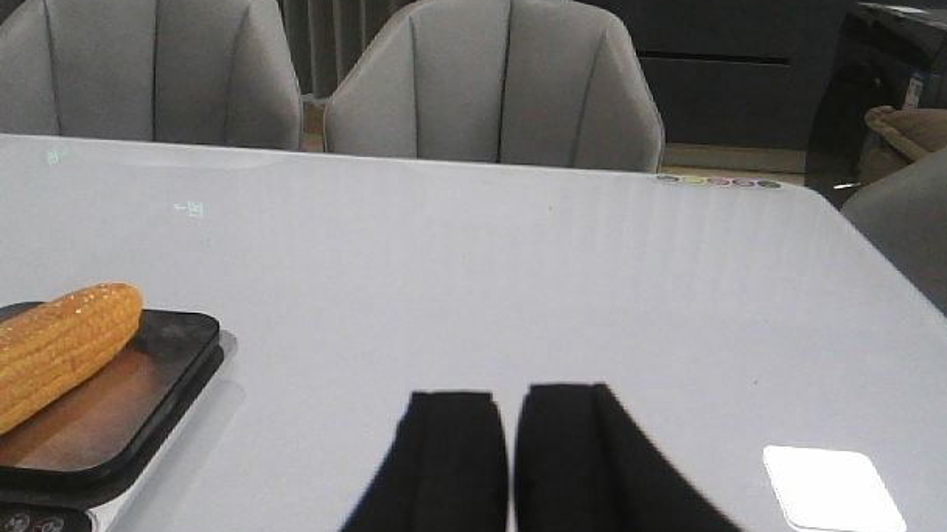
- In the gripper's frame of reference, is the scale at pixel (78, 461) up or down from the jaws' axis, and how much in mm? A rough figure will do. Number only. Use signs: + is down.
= 140
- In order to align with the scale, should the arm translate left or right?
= left
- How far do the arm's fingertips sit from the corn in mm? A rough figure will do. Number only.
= 325
